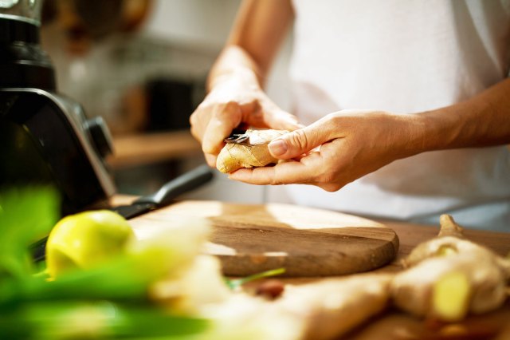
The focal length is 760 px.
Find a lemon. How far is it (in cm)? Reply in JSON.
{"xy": [86, 240], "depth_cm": 61.1}
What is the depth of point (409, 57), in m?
0.964
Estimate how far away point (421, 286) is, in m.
0.600
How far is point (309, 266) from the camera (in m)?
0.682
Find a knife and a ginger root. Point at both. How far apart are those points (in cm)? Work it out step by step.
Knife: at (148, 201), depth ≈ 89.8 cm
Ginger root: at (248, 151), depth ≈ 78.9 cm
Difference in the image plane ≈ 13.1 cm
Depth difference = 89.8 - 78.9 = 10.9 cm
Straight-line distance = √(difference in the image plane² + depth difference²) = √(13.1² + 10.9²) = 17.0 cm
